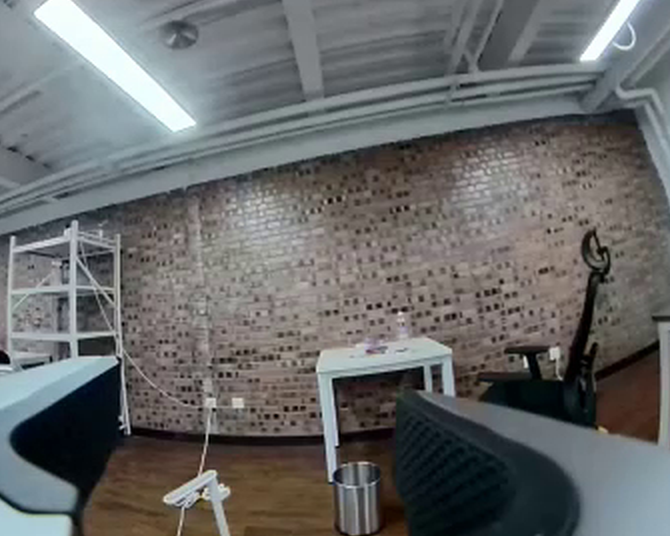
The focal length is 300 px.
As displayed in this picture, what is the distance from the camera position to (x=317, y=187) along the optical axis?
2.53 m

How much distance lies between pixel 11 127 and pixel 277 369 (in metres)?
3.33

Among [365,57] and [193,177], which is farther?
[193,177]

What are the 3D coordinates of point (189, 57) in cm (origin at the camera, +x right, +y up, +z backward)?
(-99.3, 152.7, -167.2)

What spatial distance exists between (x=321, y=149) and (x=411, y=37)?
119.5 cm

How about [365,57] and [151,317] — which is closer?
[365,57]

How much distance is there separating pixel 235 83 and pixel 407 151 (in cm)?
158.4

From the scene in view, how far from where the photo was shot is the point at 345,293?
2.44 m

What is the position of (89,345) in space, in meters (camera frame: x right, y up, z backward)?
(-2.383, -0.882, -2.385)

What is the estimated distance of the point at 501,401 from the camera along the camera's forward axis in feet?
4.74

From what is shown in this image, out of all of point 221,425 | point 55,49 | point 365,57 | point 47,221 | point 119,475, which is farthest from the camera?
point 47,221

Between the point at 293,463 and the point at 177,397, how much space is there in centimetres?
114.4

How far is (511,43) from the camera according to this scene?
6.408ft

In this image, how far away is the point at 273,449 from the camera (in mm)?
2262

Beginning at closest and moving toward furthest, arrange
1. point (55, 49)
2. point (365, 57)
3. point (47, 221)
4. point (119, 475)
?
1. point (55, 49)
2. point (119, 475)
3. point (365, 57)
4. point (47, 221)

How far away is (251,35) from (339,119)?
927 mm

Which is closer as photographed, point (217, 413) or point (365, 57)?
point (365, 57)

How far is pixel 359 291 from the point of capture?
243.9 cm

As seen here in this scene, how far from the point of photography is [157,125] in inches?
91.19

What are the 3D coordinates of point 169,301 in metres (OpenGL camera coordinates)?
(-1.453, -0.336, -2.435)

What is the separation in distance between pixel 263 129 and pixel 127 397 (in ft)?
8.99

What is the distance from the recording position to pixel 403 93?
2206 millimetres

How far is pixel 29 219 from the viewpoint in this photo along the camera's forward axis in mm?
2533
